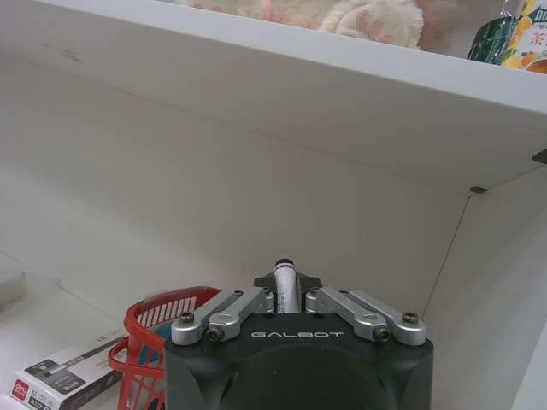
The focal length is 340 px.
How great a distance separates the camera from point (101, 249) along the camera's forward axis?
51.4cm

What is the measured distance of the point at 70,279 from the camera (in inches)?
20.76

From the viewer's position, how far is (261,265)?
17.14 inches

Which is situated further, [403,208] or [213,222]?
[213,222]

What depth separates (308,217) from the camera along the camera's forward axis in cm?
42.2

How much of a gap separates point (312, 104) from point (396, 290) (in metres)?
0.24

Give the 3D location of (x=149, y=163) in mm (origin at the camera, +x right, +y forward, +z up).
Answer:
(-179, 501, 67)

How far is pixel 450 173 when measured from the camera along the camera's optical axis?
1.004 feet

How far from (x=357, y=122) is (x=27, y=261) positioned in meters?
0.58

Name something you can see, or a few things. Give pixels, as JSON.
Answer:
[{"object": "pen", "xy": [284, 286]}]

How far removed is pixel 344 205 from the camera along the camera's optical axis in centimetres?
41.0

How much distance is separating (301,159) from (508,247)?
0.26 m

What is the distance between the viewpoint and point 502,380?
0.528ft

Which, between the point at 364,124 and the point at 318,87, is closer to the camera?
the point at 318,87

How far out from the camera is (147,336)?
10.38 inches

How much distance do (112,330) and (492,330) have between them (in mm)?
458

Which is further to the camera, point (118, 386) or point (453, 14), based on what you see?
point (118, 386)

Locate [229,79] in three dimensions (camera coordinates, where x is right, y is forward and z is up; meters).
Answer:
(-0.033, 0.273, 0.106)
